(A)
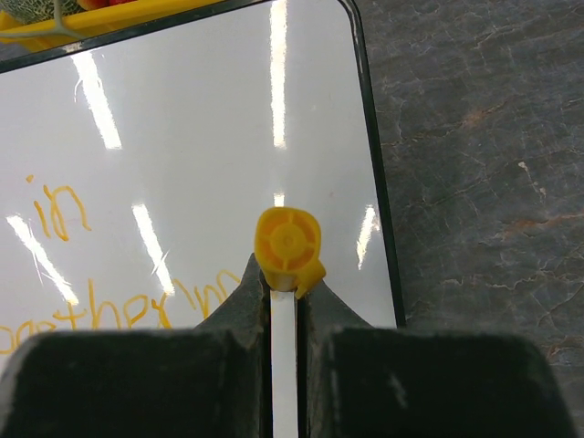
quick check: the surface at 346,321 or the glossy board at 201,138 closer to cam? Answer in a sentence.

That would be the surface at 346,321.

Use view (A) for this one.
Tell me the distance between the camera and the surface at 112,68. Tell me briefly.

Maybe 19.6cm.

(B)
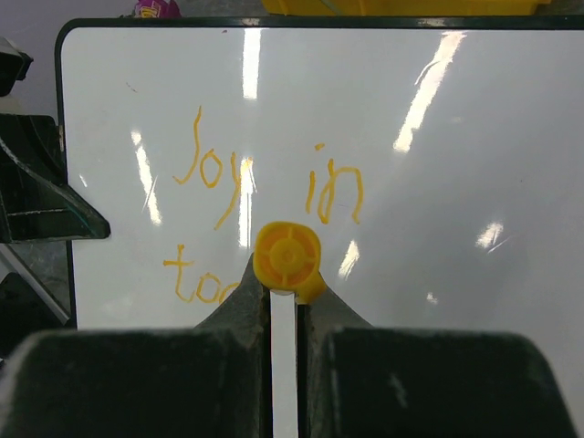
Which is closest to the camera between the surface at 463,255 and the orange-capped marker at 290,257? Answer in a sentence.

I'd say the orange-capped marker at 290,257.

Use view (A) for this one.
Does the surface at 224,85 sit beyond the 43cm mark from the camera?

no

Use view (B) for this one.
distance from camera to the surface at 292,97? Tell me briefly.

Maybe 20.0cm.

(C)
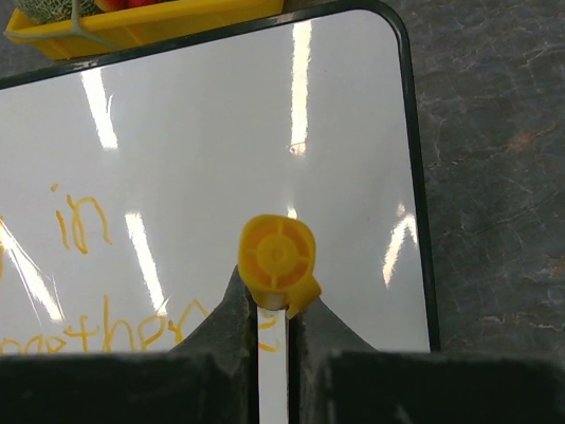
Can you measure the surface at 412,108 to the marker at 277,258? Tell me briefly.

Somewhere around 16.3cm.

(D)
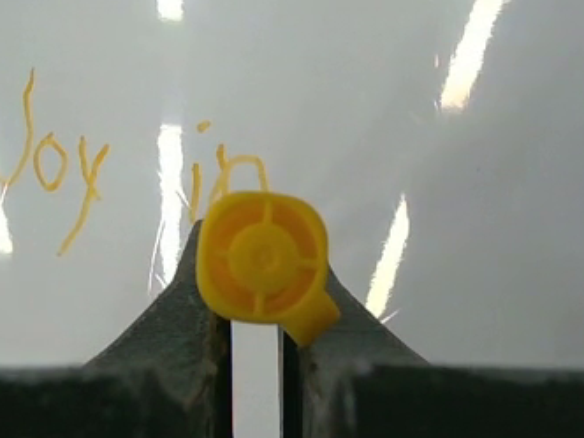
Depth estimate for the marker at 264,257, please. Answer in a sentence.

That's 8.4cm.

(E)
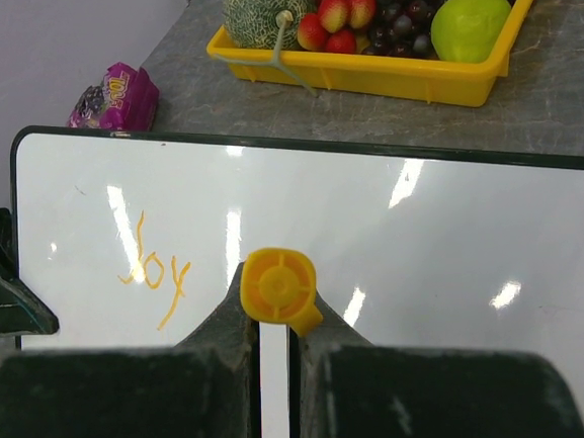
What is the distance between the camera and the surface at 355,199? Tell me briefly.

Estimated at 19.9cm.

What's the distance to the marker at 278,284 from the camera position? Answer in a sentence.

The camera is 8.1cm from the marker at 278,284.

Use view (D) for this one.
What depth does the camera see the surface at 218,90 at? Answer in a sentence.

That's 25.2cm.

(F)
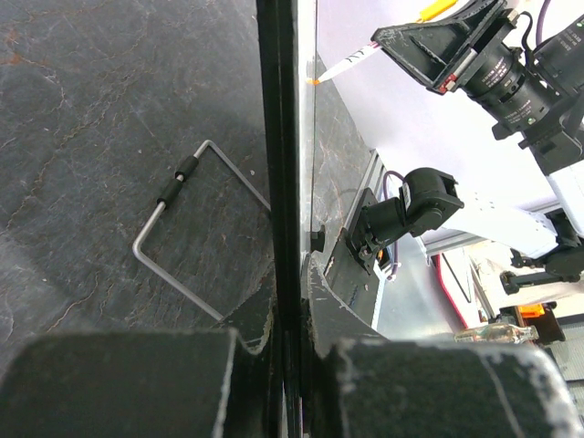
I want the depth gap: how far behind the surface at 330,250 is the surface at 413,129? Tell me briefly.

Close to 32.1cm.

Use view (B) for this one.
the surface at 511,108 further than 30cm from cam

no

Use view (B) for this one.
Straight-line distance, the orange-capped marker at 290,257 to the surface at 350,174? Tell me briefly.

13.1cm or so.

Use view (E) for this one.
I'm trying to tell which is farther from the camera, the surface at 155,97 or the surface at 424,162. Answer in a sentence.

The surface at 155,97 is further.

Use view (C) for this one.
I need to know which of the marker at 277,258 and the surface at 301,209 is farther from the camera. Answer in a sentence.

It would be the surface at 301,209.

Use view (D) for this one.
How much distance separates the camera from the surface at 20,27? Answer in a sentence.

Its depth is about 27.6cm.

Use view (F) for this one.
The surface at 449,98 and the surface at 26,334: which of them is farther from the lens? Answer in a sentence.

That's the surface at 449,98.

